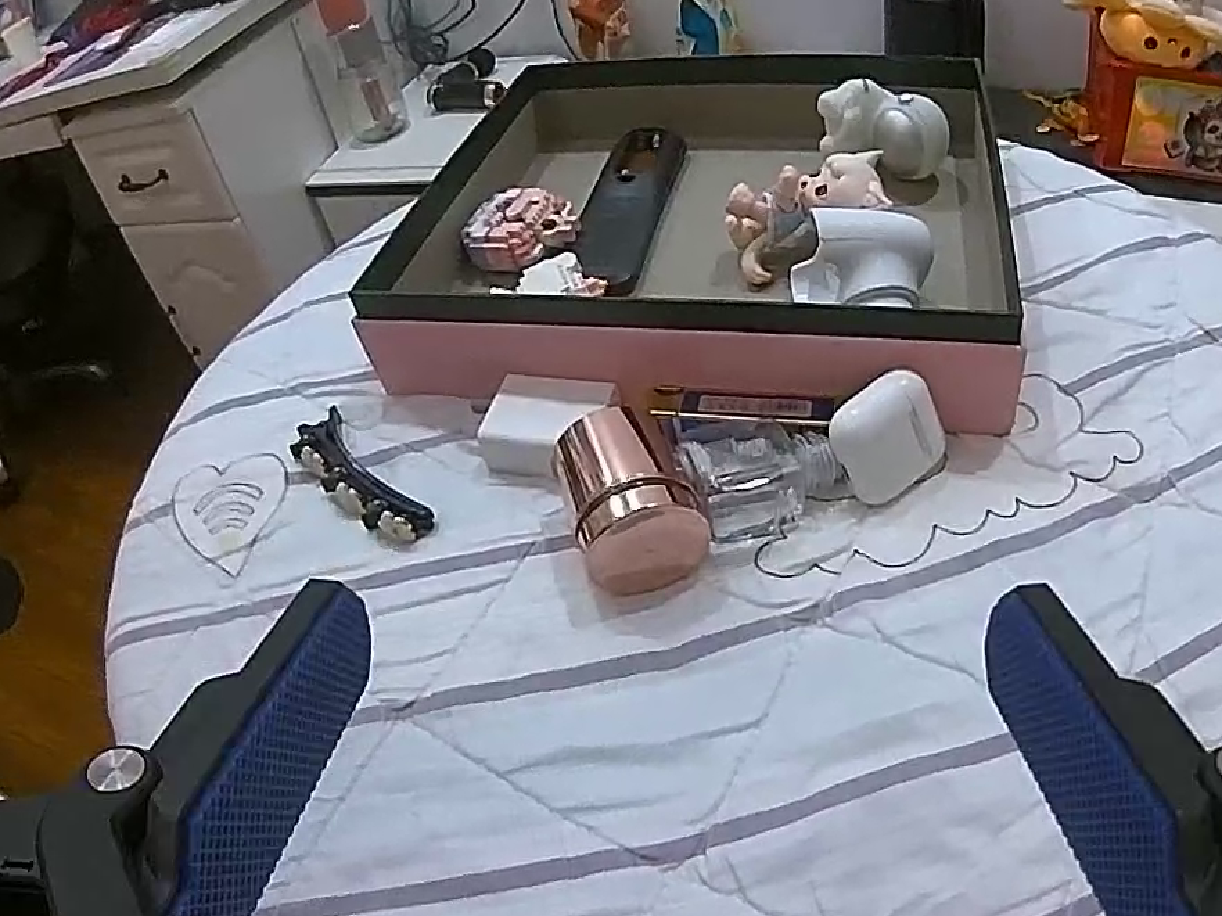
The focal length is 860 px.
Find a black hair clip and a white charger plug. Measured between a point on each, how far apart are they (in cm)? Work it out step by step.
Black hair clip: at (363, 491), depth ≈ 33.0 cm
White charger plug: at (529, 442), depth ≈ 32.9 cm
Gap in the image plane ≈ 7.3 cm
Depth gap = 33.0 − 32.9 = 0.1 cm
Straight-line distance = √(gap in the image plane² + depth gap²) = √(7.3² + 0.1²) = 7.3 cm
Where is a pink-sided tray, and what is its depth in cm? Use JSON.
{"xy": [689, 373], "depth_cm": 33.5}
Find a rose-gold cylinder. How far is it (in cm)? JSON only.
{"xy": [633, 512], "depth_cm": 27.1}
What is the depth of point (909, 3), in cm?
101.9
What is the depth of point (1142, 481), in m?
0.289
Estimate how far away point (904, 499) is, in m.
0.304
